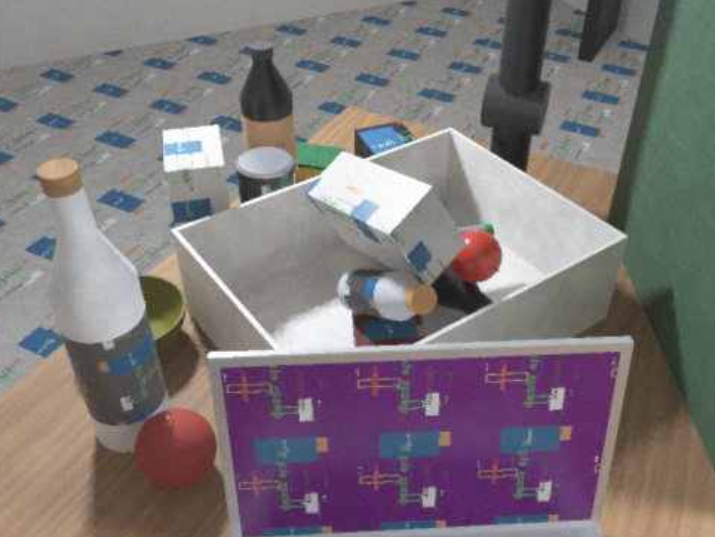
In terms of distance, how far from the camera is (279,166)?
0.958 metres

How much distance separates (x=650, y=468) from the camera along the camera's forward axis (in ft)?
2.384

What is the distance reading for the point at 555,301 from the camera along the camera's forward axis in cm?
80.1

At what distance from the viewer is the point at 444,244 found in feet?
2.552

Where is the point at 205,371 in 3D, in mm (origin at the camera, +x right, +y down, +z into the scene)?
(-167, 113, 836)

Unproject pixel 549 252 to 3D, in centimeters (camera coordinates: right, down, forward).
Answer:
(23.8, -1.9, 93.1)

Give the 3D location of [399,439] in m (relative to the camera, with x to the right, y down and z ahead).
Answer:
(0.034, 0.138, 0.609)

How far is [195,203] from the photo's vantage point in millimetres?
877

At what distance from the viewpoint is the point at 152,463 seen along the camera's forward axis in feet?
2.226

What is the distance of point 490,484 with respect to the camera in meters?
0.636

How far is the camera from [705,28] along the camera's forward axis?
73.5 cm

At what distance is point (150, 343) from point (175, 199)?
0.718 feet

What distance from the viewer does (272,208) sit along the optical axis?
35.43 inches
